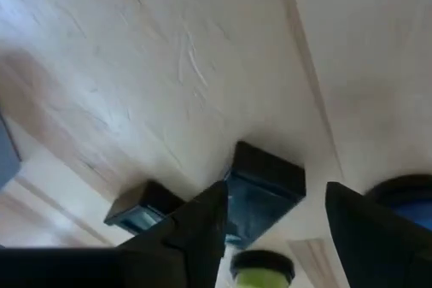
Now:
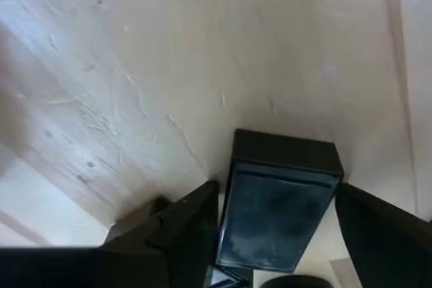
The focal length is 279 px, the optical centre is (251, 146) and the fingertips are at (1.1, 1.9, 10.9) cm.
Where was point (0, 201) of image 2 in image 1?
[29, 176]
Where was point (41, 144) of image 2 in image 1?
[58, 138]
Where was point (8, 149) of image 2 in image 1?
[34, 139]
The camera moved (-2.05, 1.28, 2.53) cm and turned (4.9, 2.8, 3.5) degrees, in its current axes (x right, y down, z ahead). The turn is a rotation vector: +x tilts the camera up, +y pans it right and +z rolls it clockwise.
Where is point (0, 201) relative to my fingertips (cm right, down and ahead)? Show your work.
Same point in image 1: (29, 176)
Lens distortion: small
Without the rotation = (29, 176) rotated by (-4.9, -2.8, -3.5) degrees = (5, 217)
Parallax in y = 217 - 201 = 16 px
Pixels from centre = 217 - 146 = 71 px
Depth = (focal length * move down - pixels from centre * move ahead) / parallax = (279 * 1.28 - 71 * 2.53) / 16 = (357.12 - 179.63) / 16 = 177.49 / 16 = 11.1 cm
Right of the camera = (x - centre x) * depth / focal length = (0 - 251) * 11.1 / 279 = -10.0 cm
Down from the camera = (y - centre y) * depth / focal length = (201 - 146) * 11.1 / 279 = 2.2 cm
From the fingertips = (right, down, depth) - fingertips = (-10.0, 2.2, 11.1) - (1.1, 1.9, 10.9) = (-11.1, 0.3, 0.2) cm
Would closing now pinch that exact spot? no
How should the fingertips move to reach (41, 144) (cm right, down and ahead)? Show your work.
Same point in image 1: (58, 138)
Lens distortion: small
Without the rotation = (58, 138) rotated by (-4.9, -2.8, -3.5) degrees = (37, 175)
Parallax in y = 175 - 144 = 31 px
Pixels from centre = 175 - 146 = 29 px
Depth = (focal length * move down - pixels from centre * move ahead) / parallax = (279 * 1.28 - 29 * 2.53) / 31 = (357.12 - 73.37) / 31 = 283.75 / 31 = 9.2 cm
Right of the camera = (x - centre x) * depth / focal length = (41 - 251) * 9.2 / 279 = -6.9 cm
Down from the camera = (y - centre y) * depth / focal length = (144 - 146) * 9.2 / 279 = -0.1 cm
From the fingertips = (right, down, depth) - fingertips = (-6.9, -0.1, 9.2) - (1.1, 1.9, 10.9) = (-8.0, -2.0, -1.7) cm
Would closing now pinch that exact spot? no
